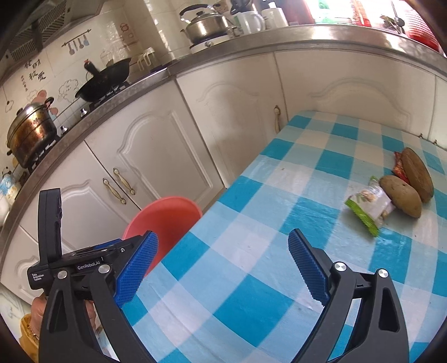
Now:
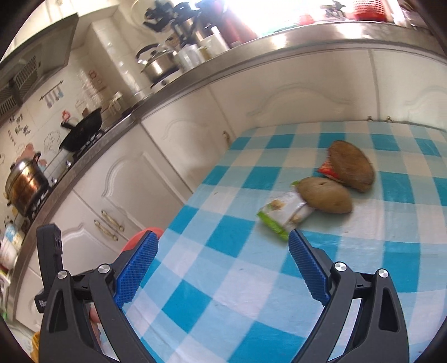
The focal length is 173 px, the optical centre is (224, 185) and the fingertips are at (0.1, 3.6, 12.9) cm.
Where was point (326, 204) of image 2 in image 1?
[408, 206]
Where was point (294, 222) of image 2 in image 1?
[383, 217]
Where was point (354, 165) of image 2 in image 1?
[421, 175]
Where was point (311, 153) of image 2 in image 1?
[379, 152]
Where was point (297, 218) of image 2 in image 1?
[386, 214]
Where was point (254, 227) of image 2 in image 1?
[339, 217]
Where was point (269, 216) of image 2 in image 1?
[360, 207]
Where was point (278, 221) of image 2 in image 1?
[370, 214]
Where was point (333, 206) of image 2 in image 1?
[413, 209]
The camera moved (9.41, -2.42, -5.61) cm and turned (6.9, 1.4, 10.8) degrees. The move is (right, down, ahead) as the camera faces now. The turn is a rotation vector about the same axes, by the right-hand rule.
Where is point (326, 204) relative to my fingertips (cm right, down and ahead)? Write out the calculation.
In image 1: (408, 206)
Lens distortion: too large to triangulate
Depth ≈ 16.7 cm
Right of the camera ≈ 11.3 cm
Down from the camera ≈ 2.2 cm
Offset = (right, down, depth) - fingertips = (11.3, 2.2, 16.7) - (0.1, 3.6, 12.9) = (11.2, -1.4, 3.8) cm
Would the fingertips close on that exact spot? no
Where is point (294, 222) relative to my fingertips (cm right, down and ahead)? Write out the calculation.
In image 1: (383, 217)
Lens distortion: too large to triangulate
Depth ≈ 17.9 cm
Right of the camera ≈ 7.9 cm
Down from the camera ≈ 4.2 cm
Offset = (right, down, depth) - fingertips = (7.9, 4.2, 17.9) - (0.1, 3.6, 12.9) = (7.8, 0.6, 5.0) cm
Would the fingertips close on that exact spot? no
